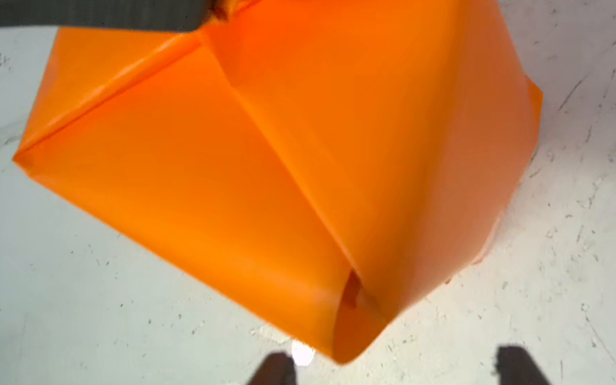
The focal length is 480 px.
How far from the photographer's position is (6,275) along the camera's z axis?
1.339 feet

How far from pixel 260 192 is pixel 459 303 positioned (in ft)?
0.477

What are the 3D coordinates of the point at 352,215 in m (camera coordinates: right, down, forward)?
(0.011, 0.004, 0.108)

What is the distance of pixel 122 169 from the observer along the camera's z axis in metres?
0.146

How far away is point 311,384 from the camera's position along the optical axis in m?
0.273

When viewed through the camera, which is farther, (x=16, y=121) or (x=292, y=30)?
(x=16, y=121)

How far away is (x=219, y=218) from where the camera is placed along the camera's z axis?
12.8 cm

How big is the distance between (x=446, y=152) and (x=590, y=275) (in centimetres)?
13.3

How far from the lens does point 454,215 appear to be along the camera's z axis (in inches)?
4.99

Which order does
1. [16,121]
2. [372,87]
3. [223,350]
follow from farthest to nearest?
1. [16,121]
2. [223,350]
3. [372,87]

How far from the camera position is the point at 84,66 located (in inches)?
6.02

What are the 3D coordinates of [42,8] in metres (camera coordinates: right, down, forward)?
(-0.054, -0.037, 0.107)

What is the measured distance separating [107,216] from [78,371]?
9.89 inches

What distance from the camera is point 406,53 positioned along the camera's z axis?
4.15 inches

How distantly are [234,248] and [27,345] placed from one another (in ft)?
1.067

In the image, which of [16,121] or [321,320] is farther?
[16,121]

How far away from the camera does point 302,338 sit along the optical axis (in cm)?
12.2

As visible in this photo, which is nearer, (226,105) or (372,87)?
(372,87)

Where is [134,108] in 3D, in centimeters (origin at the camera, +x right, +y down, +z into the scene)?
(-4.8, -2.4, 14.7)

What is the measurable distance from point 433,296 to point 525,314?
1.71 inches

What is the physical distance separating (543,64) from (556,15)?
2.3 centimetres

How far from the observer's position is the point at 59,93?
158mm

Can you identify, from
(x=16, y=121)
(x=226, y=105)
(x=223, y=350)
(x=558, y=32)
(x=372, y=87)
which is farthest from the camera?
(x=16, y=121)
